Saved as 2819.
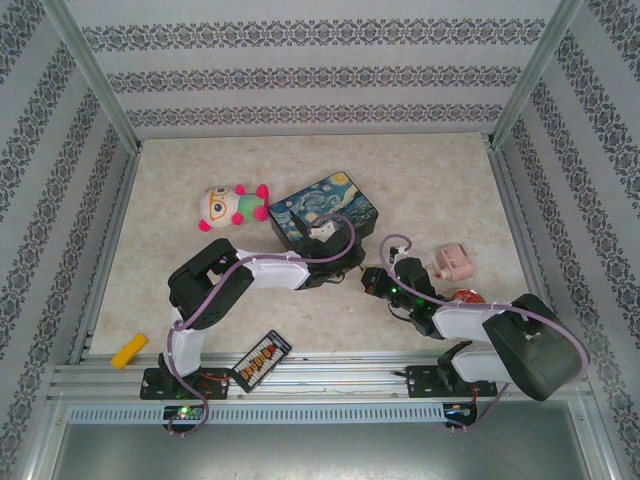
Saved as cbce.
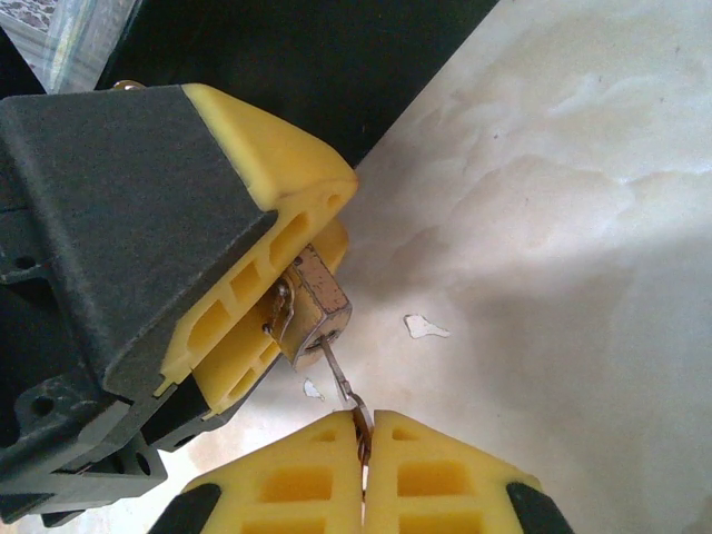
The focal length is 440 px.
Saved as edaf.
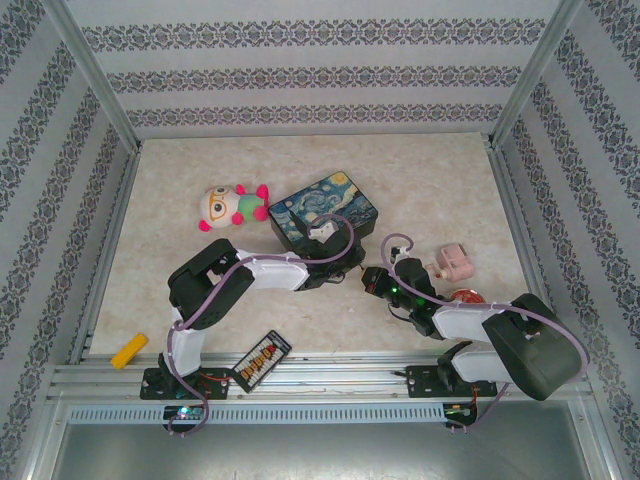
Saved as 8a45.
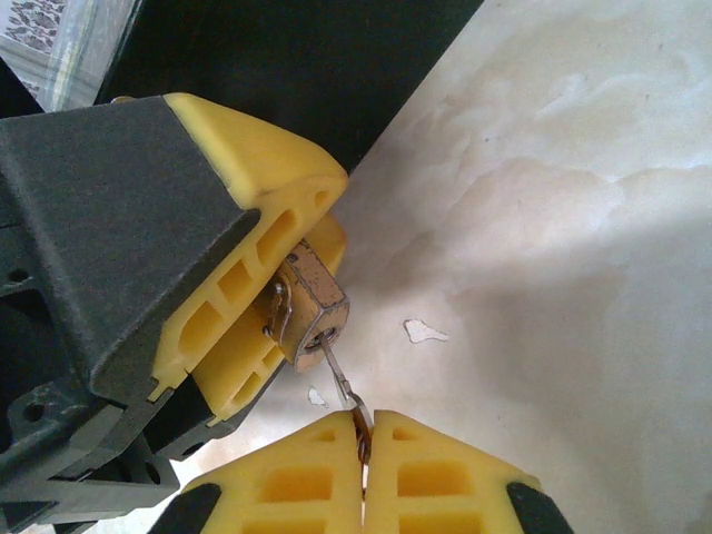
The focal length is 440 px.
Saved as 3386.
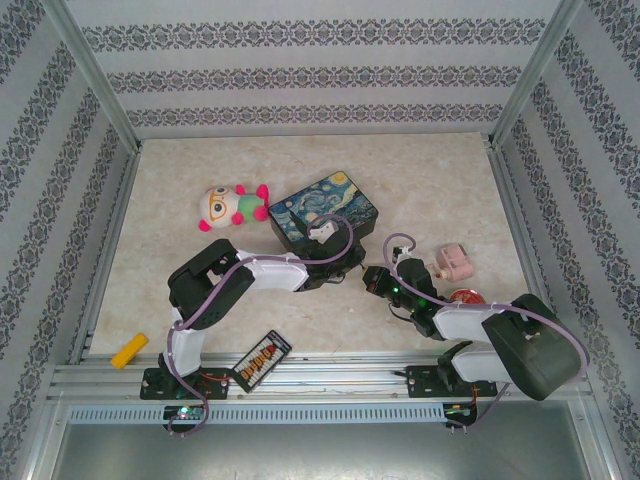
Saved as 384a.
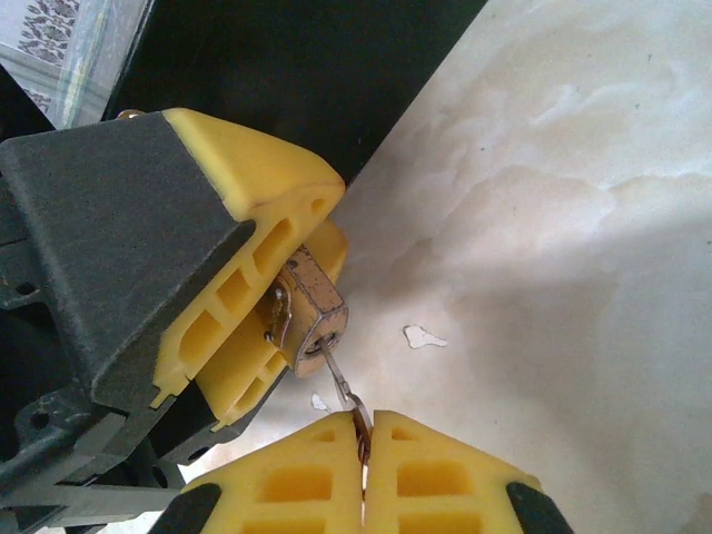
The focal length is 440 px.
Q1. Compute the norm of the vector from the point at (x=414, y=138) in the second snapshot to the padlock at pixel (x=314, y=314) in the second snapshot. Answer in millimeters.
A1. Estimated: 79 mm.

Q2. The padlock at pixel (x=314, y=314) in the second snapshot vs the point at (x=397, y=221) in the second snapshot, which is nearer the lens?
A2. The padlock at pixel (x=314, y=314) in the second snapshot, it seems.

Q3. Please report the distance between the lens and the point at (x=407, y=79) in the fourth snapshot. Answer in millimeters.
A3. The point at (x=407, y=79) in the fourth snapshot sits about 148 mm away.

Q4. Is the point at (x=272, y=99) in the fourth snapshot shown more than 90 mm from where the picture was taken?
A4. Yes.

